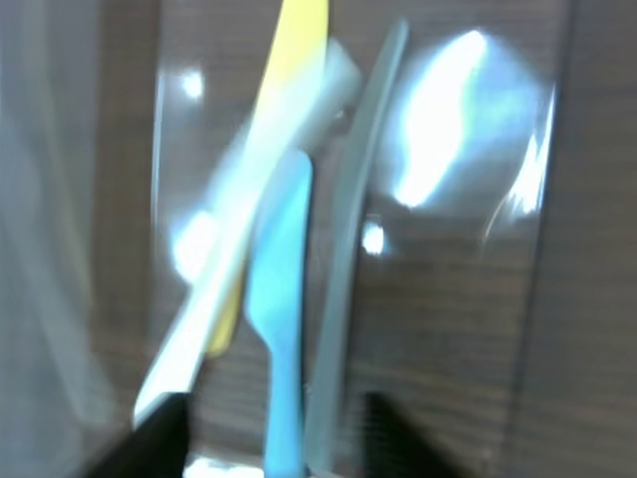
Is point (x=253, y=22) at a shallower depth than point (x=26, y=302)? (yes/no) yes
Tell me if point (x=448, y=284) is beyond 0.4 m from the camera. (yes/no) no
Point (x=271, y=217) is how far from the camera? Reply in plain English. About 0.190 m from the camera.
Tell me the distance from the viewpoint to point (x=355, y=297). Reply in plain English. 0.197 m, roughly.
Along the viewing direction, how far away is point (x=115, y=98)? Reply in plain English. Point (x=115, y=98) sits about 0.200 m away.
